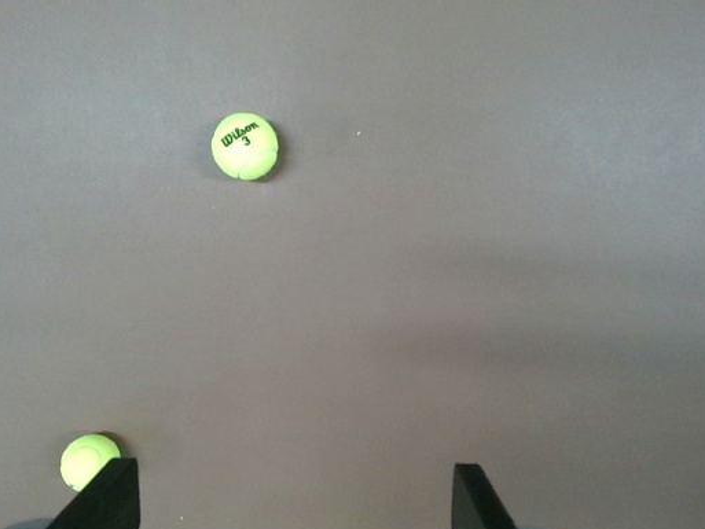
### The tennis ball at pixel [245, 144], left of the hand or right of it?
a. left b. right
a

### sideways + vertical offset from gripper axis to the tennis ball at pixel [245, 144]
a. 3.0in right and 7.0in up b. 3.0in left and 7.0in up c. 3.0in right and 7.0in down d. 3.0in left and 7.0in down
b

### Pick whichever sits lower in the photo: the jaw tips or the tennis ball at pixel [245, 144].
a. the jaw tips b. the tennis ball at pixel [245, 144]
a

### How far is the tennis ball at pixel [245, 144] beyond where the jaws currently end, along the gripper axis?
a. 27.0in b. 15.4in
b

